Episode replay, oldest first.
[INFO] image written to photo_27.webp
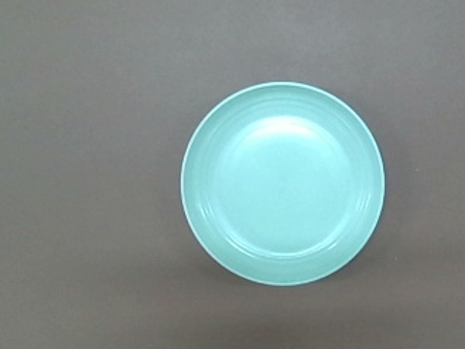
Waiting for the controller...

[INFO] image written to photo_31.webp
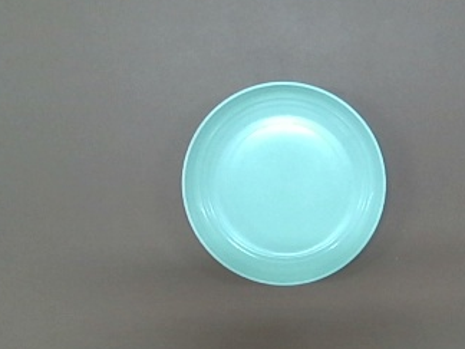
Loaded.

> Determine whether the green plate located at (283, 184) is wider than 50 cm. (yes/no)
no
